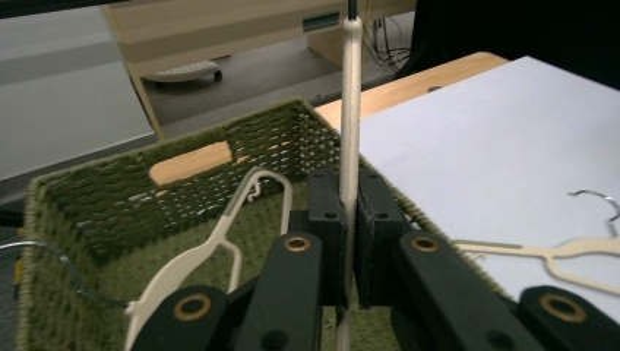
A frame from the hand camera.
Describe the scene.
A black gripper holds a cream-coloured hanger upright, seen edge-on, above a green woven basket. Another hanger rests in the basket, and one more lies on a white surface to the right. A grey floor and some furniture are visible in the background.

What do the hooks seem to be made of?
They seem to be made of shiny metal.

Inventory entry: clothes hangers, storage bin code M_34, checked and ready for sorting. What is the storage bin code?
The storage bin code is M_34.

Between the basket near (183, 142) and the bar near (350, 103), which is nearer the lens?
The bar

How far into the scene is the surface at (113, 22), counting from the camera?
1130 mm

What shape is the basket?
The basket looks rectangular.

